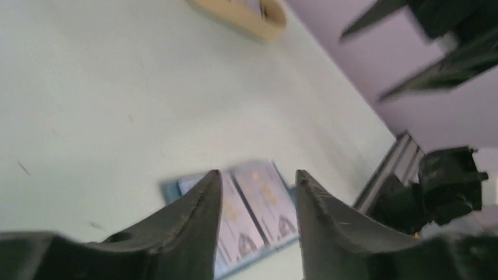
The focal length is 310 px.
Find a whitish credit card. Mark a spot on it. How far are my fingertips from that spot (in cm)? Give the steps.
Where the fingertips would meet: pixel (257, 177), depth ≈ 14.9 cm
Whitish credit card: pixel (256, 175), depth ≈ 36.1 cm
Forward = object depth − fingertip depth = 36.1 − 14.9 = 21.2 cm
Right of the fingertips ≈ -0.4 cm
Down from the fingertips ≈ 2.3 cm
Distance = √(forward² + right² + down²) = √(21.2² + (-0.4)² + 2.3²) = 21.3 cm
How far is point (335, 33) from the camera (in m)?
0.75
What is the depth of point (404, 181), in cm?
60.3
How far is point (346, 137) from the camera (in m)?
0.56
